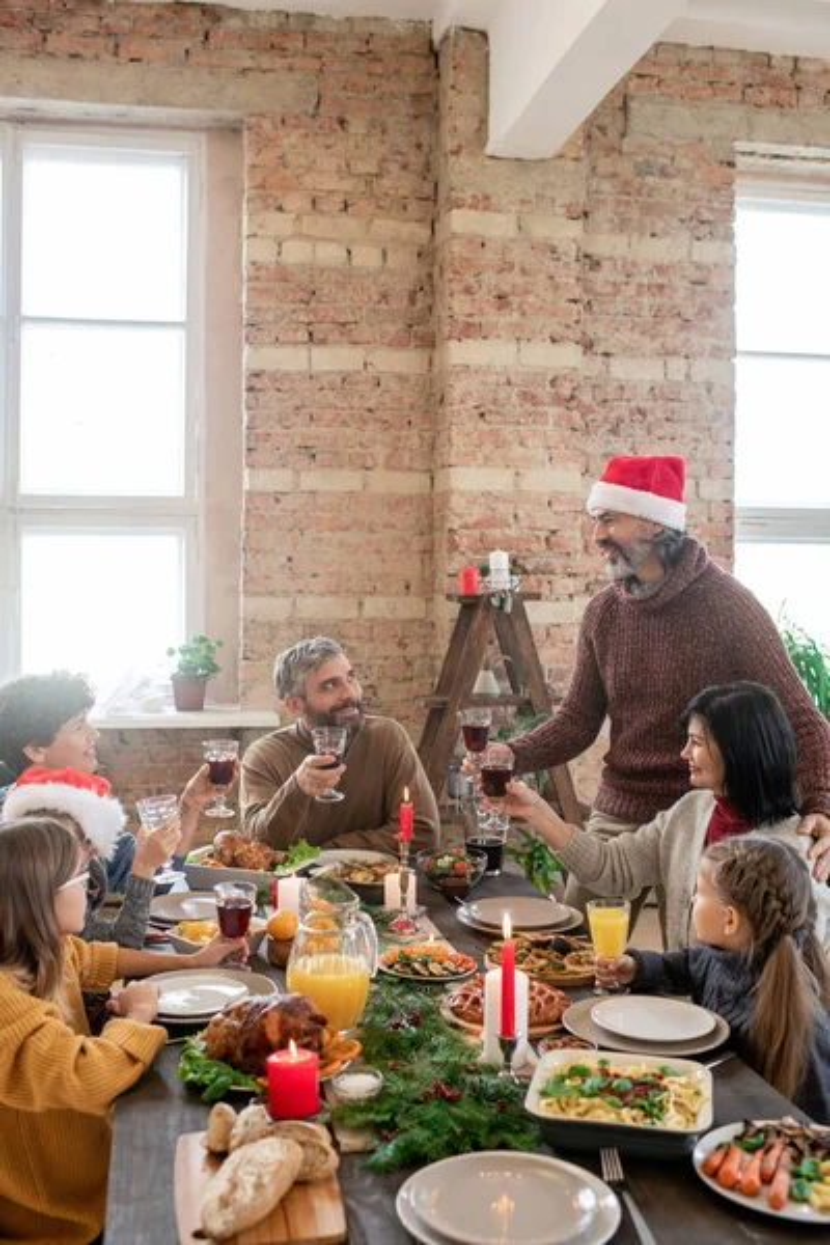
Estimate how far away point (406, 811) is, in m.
2.614
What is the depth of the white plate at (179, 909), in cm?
250.0
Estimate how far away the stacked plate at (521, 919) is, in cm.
243.2
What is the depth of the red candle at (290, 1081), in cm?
152.4
